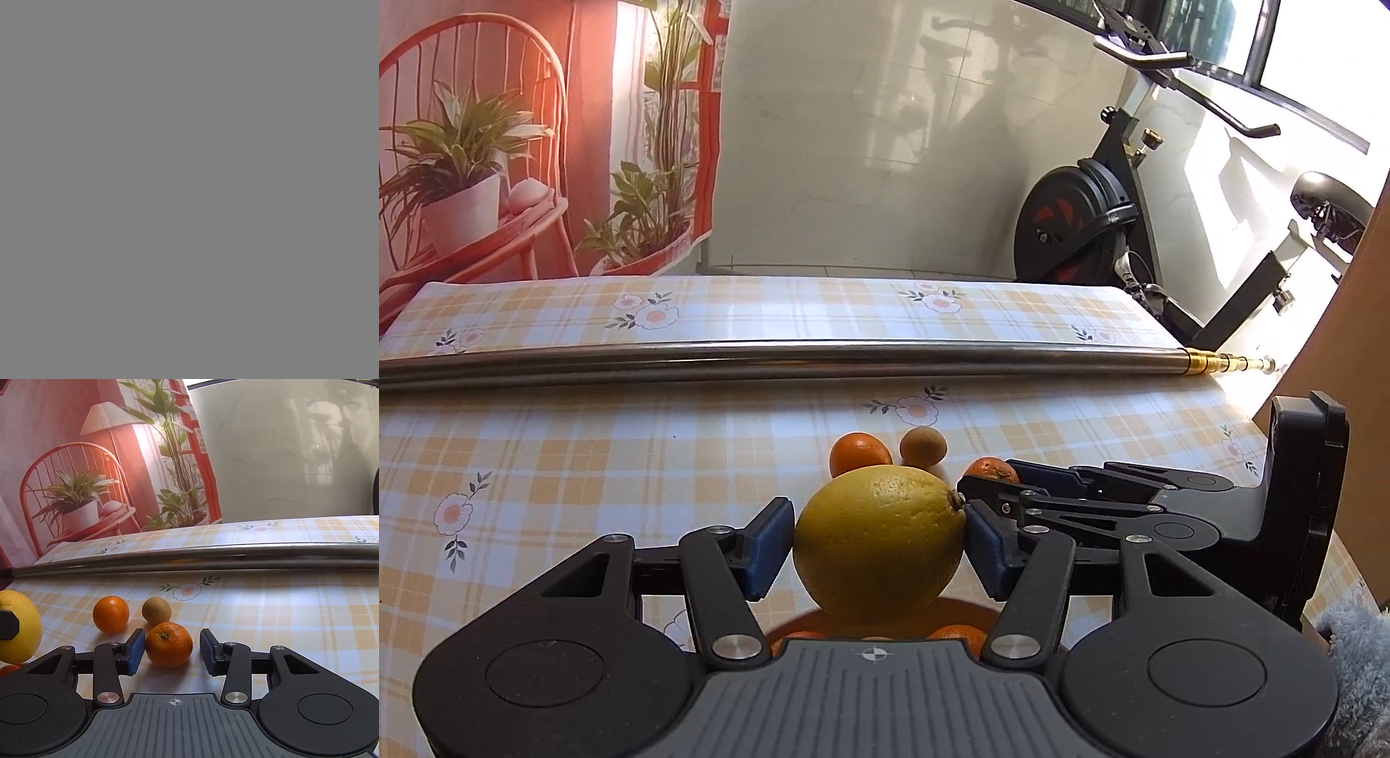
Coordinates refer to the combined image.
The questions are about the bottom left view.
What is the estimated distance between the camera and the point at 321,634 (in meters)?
0.142

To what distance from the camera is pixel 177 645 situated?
0.145 metres

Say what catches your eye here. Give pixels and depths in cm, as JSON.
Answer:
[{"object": "mandarin", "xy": [168, 644], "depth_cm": 14.5}, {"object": "table", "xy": [314, 611], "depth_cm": 16.3}]

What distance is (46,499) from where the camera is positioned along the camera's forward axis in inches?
23.87

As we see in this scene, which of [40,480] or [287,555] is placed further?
[40,480]

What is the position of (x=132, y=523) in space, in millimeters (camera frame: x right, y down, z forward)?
(-232, -187, 860)

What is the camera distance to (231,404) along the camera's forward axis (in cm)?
94.4

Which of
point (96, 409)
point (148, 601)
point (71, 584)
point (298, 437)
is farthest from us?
point (298, 437)

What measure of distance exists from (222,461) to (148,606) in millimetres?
1180

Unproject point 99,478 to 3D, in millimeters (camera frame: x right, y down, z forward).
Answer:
(-327, -342, 720)

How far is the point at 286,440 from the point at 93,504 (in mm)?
1052

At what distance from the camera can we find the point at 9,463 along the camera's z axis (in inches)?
18.53

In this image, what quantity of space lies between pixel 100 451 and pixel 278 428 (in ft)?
3.046

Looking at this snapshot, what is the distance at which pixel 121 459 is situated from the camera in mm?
753

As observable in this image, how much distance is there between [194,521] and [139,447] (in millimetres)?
452

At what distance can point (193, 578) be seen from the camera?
9.84 inches

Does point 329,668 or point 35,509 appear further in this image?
point 35,509

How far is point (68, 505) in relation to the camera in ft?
2.191
